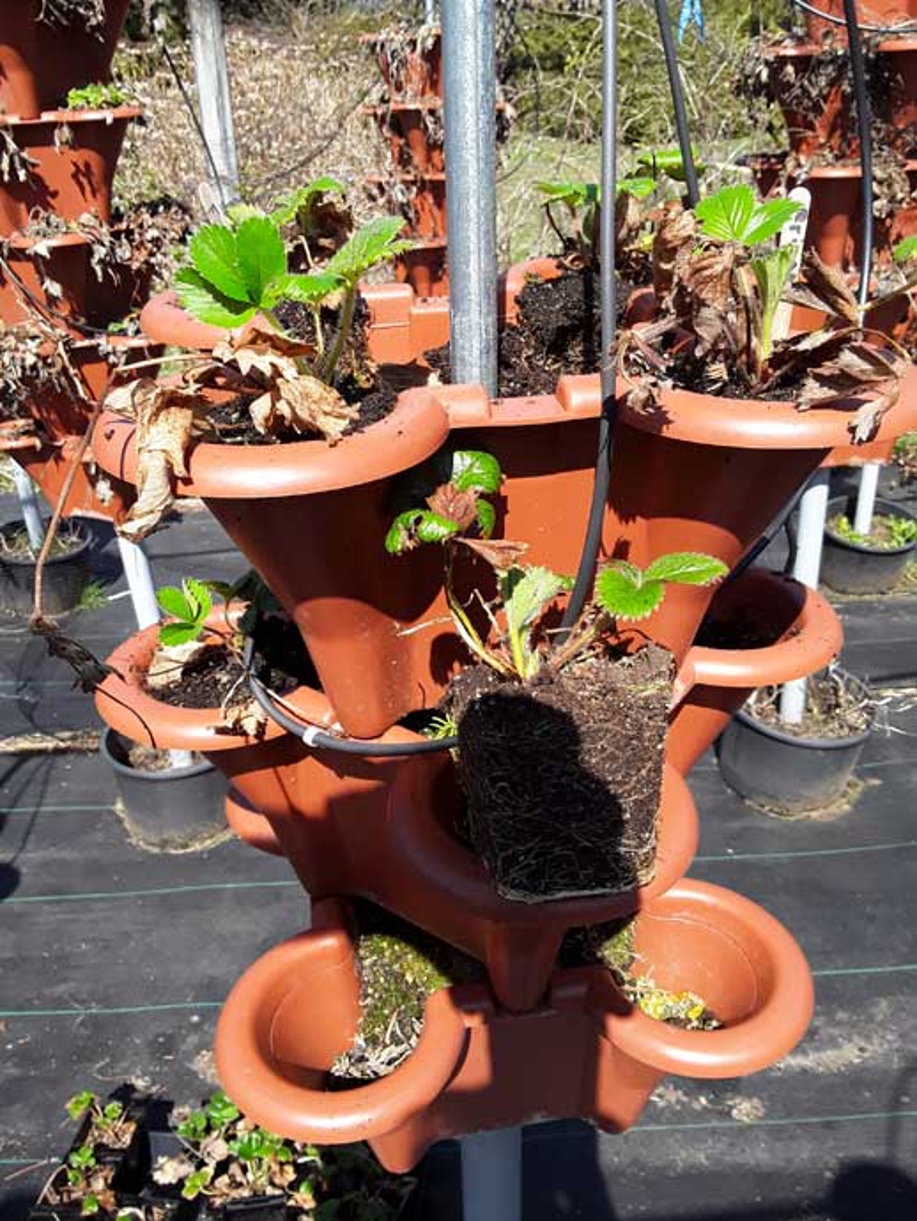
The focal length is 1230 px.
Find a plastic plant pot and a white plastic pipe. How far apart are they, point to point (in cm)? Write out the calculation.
Plastic plant pot: pixel (388, 829), depth ≈ 85.6 cm
White plastic pipe: pixel (808, 574), depth ≈ 201.6 cm
Gap across the image ≈ 65.6 cm
Depth gap = 201.6 − 85.6 = 116.0 cm
Distance = √(gap across the image² + depth gap²) = √(65.6² + 116.0²) = 133.3 cm
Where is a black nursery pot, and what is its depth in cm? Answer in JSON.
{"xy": [788, 763], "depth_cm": 206.9}
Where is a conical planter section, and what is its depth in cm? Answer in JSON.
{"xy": [508, 1046], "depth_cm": 90.6}
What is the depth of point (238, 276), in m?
0.793
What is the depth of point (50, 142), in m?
1.642
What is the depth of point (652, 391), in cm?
78.0
